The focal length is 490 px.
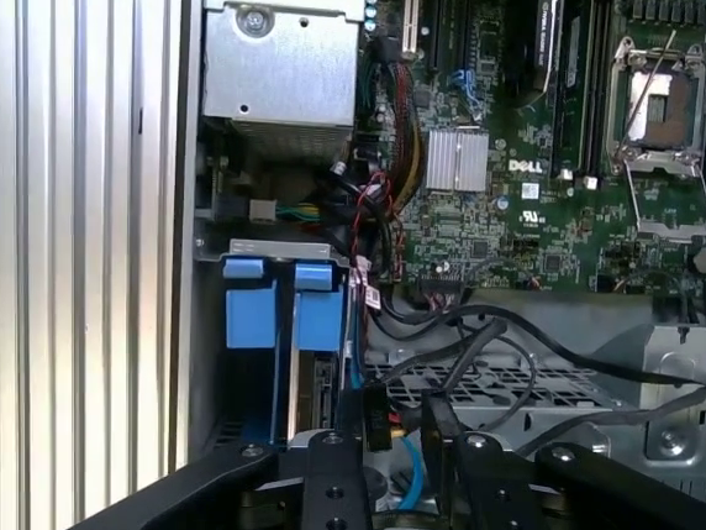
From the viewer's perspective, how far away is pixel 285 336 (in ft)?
0.76

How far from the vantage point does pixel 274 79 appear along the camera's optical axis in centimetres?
20.2

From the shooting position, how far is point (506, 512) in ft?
0.28

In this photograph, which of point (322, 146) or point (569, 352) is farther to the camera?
point (569, 352)

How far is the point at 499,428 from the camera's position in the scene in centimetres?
29.3

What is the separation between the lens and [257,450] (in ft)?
0.36

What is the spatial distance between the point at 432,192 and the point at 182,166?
204 mm

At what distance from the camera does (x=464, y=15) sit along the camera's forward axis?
347 millimetres

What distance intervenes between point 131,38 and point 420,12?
20.9cm

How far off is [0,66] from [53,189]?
0.301 ft

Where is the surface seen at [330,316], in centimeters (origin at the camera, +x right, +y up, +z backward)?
(-1.0, -2.3, -22.0)

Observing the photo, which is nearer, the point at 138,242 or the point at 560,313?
the point at 138,242

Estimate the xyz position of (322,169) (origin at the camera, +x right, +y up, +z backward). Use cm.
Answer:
(-2.0, 6.4, -33.2)

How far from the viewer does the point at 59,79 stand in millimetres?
346

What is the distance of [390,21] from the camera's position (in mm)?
341

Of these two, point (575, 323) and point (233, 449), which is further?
point (575, 323)

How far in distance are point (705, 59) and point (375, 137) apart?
26.2 cm

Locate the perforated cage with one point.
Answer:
(515,384)
